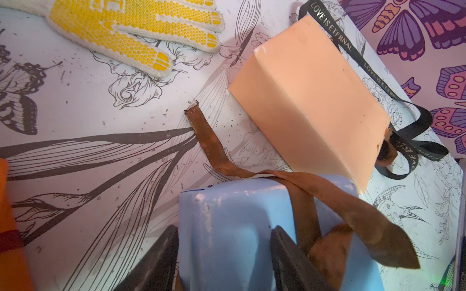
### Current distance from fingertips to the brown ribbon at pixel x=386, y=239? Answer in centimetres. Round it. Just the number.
10

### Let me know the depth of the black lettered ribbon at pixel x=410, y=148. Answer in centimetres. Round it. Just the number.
28

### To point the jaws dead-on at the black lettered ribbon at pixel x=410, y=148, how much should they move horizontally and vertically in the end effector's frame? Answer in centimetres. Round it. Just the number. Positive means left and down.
-31, 4

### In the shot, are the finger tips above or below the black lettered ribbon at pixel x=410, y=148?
below

